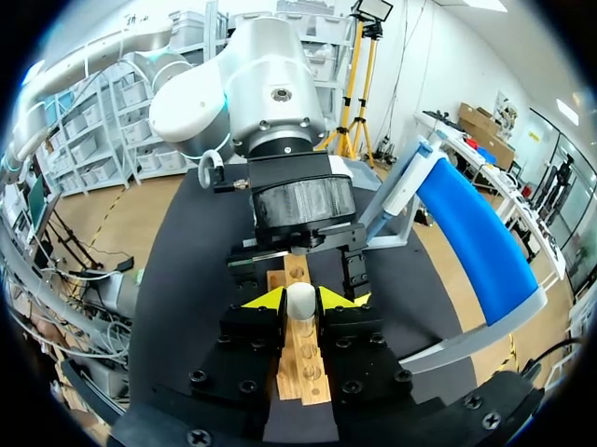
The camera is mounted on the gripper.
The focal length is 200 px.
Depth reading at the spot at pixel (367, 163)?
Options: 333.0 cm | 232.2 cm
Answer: 232.2 cm
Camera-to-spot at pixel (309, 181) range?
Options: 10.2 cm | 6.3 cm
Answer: 10.2 cm
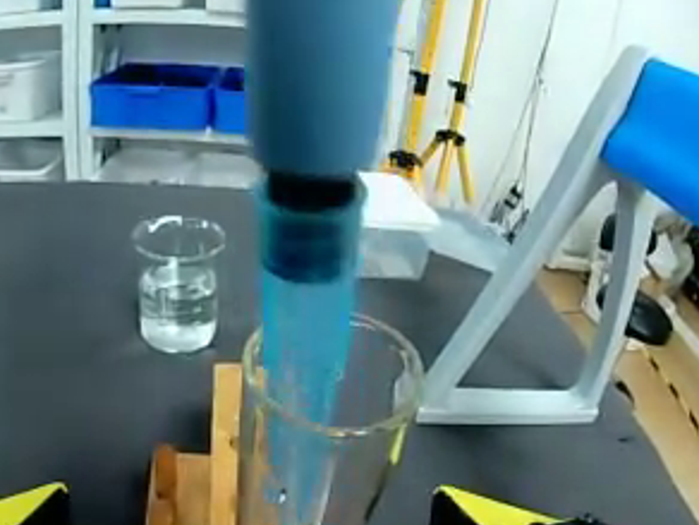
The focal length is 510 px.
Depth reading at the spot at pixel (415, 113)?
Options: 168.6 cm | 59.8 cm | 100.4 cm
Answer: 168.6 cm
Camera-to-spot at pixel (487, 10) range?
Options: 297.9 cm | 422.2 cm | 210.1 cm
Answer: 210.1 cm
